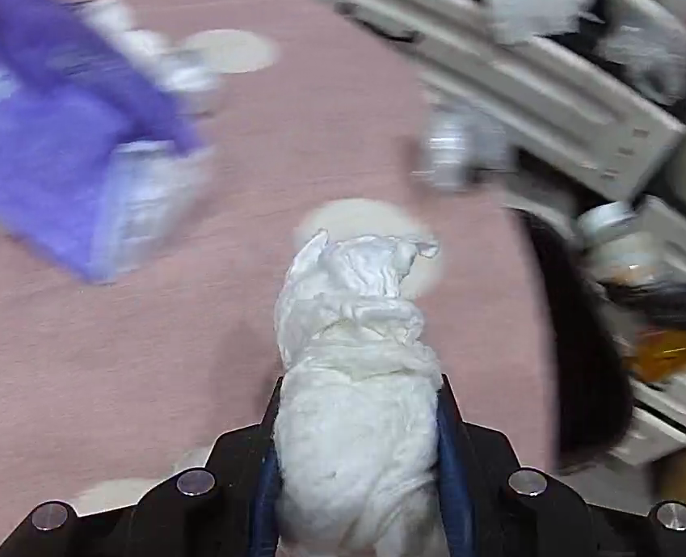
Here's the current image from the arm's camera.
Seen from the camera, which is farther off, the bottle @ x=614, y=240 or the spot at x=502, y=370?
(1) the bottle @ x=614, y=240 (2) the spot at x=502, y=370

(1) the bottle @ x=614, y=240

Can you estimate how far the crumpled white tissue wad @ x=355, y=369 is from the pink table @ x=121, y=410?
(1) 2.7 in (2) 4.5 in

(2) 4.5 in

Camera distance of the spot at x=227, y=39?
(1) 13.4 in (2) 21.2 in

(1) 13.4 in

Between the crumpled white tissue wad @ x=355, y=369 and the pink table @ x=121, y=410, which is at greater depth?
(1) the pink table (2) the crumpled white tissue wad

(1) the pink table

